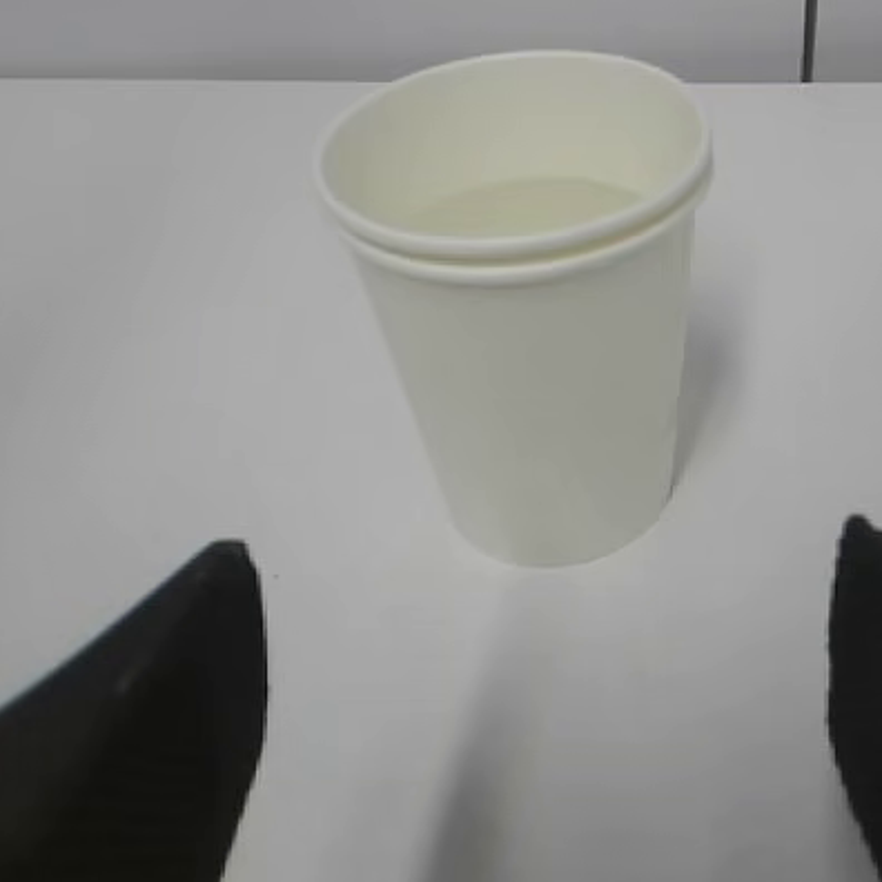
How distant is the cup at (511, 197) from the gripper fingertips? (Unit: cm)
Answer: 13.1
